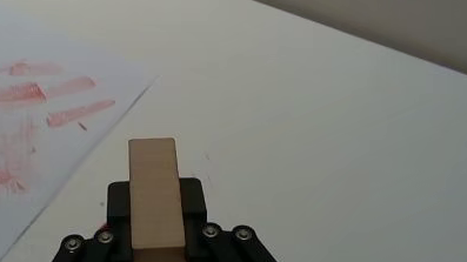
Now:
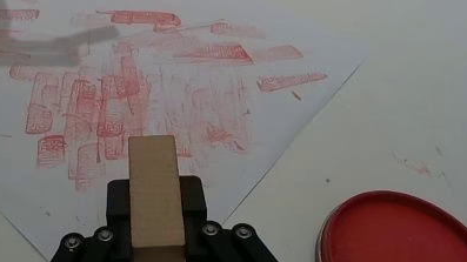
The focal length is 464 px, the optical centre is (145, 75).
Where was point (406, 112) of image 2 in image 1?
[184, 125]
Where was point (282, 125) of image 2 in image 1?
[66, 157]
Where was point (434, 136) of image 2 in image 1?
[206, 144]
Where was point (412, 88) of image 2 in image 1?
[193, 101]
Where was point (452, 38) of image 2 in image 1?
[235, 47]
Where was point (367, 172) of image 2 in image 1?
hidden
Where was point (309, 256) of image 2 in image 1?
out of view
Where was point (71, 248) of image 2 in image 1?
on the gripper
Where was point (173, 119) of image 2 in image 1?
out of view
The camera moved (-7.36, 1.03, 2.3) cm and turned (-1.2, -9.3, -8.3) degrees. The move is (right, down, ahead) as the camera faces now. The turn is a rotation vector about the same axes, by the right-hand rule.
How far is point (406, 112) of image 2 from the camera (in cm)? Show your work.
Same point in image 1: (184, 125)
Lens distortion: small
Corrected for the turn = (184, 125) rotated by (1.2, 9.3, 8.3) degrees = (254, 127)
Parallax in x = 254 − 406 = -152 px
Pixels from centre = 254 − 145 = 109 px
Depth = (focal length × move right − pixels from centre × move ahead) / parallax = (464 × (-7.36) − 109 × 2.3) / (-152) = (-3415.04 − 250.7) / (-152) = -3665.74 / (-152) = 24.1 cm
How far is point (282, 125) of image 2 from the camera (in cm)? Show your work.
Same point in image 1: (66, 157)
Lens distortion: small
Corrected for the turn = (66, 157) rotated by (1.2, 9.3, 8.3) degrees = (132, 139)
Parallax in x = 132 − 282 = -150 px
Pixels from centre = 132 − 145 = -13 px
Depth = (focal length × move right − pixels from centre × move ahead) / parallax = (464 × (-7.36) − (-13) × 2.3) / (-150) = (-3415.04 − (-29.9)) / (-150) = -3385.14 / (-150) = 22.6 cm
